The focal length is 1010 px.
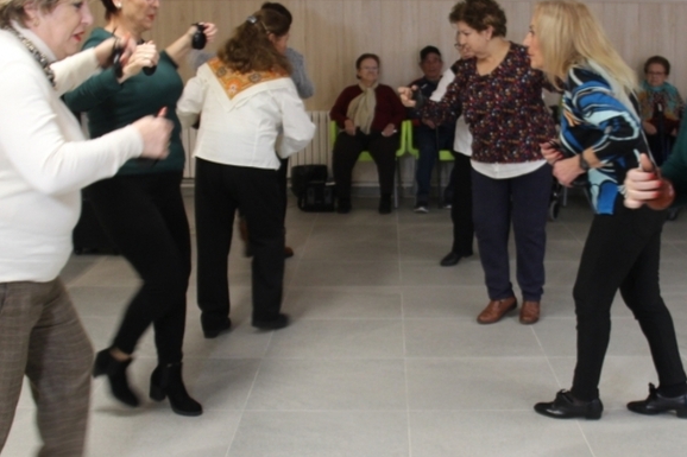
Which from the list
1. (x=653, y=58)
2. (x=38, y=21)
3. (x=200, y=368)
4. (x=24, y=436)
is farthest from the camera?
(x=653, y=58)

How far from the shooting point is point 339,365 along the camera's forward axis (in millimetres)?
3986

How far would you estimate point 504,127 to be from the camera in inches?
168

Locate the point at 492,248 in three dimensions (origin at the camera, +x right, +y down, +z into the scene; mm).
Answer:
(667, 90, 4470)

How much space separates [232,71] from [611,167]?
1.70m

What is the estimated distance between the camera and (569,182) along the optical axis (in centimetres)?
292

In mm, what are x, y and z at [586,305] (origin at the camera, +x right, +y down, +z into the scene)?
(801, 254, 3274)

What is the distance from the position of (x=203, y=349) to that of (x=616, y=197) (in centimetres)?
189

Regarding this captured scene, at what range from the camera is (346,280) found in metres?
5.37

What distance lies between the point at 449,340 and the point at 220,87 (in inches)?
56.5

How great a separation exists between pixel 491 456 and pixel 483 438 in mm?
143

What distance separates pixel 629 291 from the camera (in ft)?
11.0

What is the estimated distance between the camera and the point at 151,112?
3301 mm

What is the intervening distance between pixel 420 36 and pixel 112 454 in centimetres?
570

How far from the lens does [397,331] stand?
443 centimetres

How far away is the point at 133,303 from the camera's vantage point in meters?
3.32

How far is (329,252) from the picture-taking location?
6.09m

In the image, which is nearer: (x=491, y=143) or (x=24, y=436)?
(x=24, y=436)

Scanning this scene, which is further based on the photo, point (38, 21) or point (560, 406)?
point (560, 406)

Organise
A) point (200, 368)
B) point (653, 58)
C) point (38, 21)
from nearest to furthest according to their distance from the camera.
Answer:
1. point (38, 21)
2. point (200, 368)
3. point (653, 58)

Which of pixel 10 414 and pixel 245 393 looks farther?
pixel 245 393

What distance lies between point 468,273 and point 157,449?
8.82 feet

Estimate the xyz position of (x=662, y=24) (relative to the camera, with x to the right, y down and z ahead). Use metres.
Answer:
(2.60, -1.67, 8.15)
